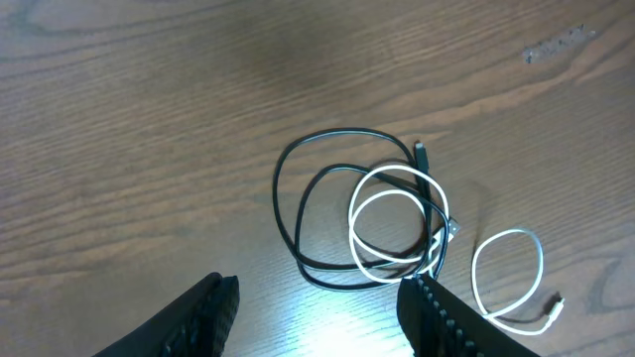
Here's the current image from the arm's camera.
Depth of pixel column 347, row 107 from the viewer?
0.316 meters from the camera.
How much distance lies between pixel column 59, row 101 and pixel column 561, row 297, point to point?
I get 0.526 meters.
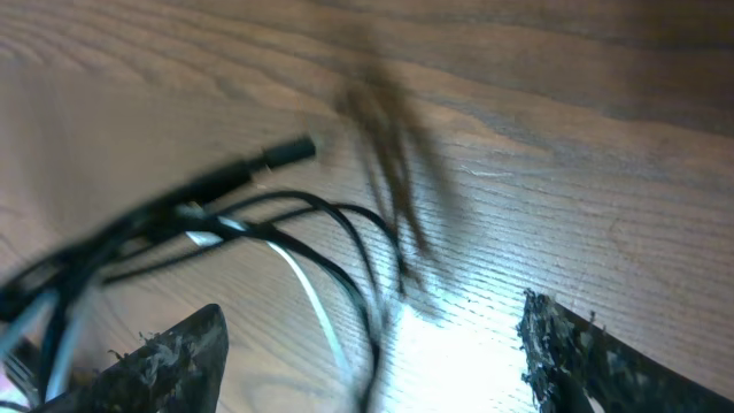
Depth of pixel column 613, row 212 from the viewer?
0.152 meters from the camera.
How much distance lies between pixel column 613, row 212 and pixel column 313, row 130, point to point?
I get 0.154 meters.
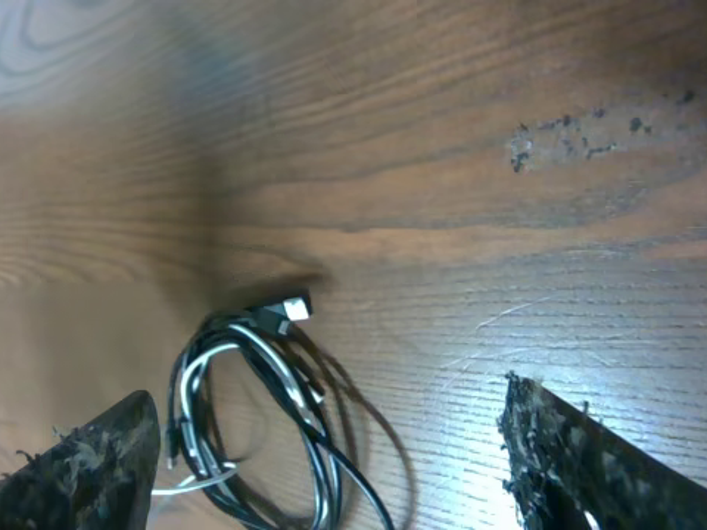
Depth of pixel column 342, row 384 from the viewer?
0.253 meters from the camera.
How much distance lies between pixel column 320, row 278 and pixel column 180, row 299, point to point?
I get 0.133 meters.
